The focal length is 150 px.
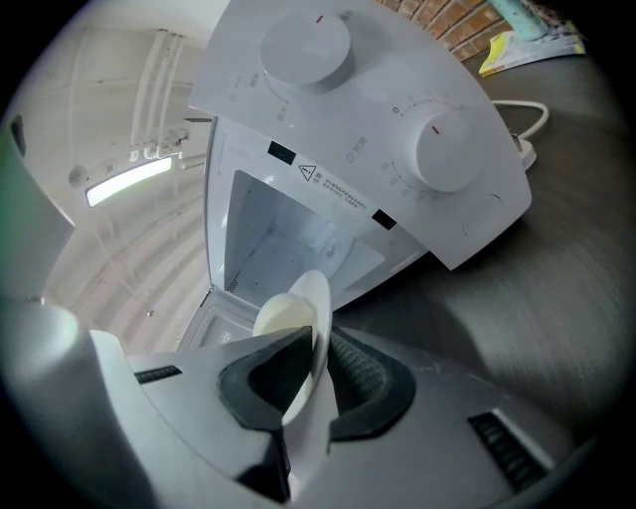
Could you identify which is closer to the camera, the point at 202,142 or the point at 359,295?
the point at 359,295

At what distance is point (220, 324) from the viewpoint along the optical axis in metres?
0.269

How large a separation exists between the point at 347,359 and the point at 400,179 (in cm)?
11.3

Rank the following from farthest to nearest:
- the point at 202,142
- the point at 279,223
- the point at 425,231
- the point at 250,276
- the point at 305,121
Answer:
the point at 202,142, the point at 279,223, the point at 250,276, the point at 425,231, the point at 305,121

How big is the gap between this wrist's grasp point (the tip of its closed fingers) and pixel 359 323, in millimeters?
132

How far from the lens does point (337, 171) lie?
3.23 inches

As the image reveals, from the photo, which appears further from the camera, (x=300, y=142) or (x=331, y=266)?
(x=331, y=266)

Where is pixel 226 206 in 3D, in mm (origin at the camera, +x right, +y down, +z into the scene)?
(-104, -53, 146)

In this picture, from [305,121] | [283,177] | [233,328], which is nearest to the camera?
[305,121]

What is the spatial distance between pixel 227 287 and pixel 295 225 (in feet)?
0.910

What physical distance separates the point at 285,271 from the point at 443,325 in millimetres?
381

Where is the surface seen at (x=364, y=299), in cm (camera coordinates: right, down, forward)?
(6.9, 7.2, 22.6)

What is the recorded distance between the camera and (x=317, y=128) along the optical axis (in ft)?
0.211

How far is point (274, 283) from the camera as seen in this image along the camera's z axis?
380mm

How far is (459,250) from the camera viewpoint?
94 millimetres

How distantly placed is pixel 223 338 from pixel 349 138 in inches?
14.88

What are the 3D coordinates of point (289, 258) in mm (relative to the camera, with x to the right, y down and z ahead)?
(-95, 16, 455)

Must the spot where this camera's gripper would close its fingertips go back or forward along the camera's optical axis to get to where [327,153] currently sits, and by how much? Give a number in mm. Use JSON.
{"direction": "back", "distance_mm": 32}

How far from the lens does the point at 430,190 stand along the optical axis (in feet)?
0.235

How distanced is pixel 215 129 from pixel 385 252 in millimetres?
199

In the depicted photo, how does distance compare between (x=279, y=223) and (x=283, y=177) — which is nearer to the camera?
(x=283, y=177)

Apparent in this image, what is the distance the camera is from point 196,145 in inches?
60.74

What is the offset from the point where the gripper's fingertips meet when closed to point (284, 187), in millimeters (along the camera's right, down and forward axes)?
(-24, -111, 16)

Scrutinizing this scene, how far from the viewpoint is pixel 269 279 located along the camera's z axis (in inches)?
14.93

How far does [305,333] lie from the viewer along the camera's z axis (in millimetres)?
97

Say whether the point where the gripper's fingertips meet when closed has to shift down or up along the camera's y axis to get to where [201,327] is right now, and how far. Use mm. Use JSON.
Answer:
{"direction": "down", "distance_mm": 99}

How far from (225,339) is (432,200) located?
0.391 m
